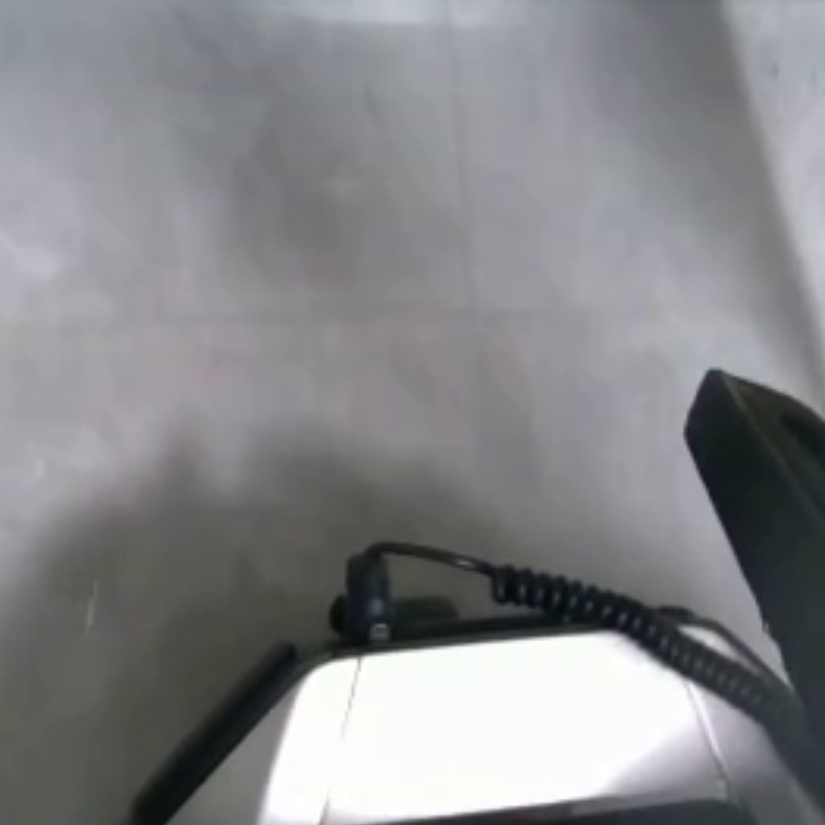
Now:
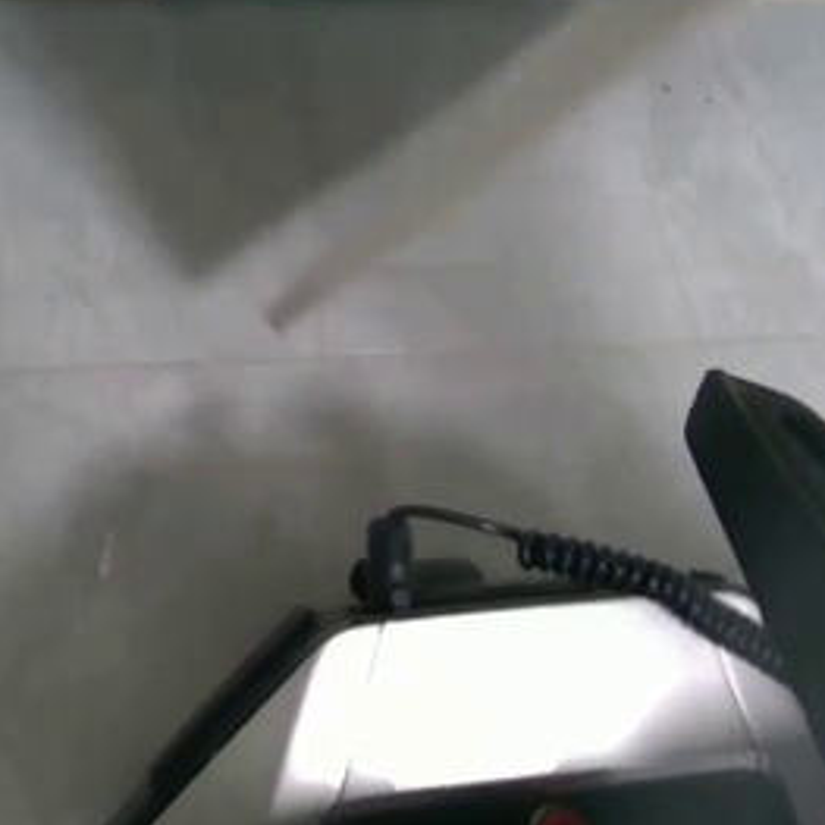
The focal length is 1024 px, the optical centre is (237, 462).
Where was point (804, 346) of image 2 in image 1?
out of view
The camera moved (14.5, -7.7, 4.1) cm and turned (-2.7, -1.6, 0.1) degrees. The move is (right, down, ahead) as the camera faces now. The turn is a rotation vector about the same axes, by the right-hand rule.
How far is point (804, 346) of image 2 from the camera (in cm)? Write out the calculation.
Same point in image 1: out of view, so can't triangulate
Estimated depth ≈ 81.8 cm
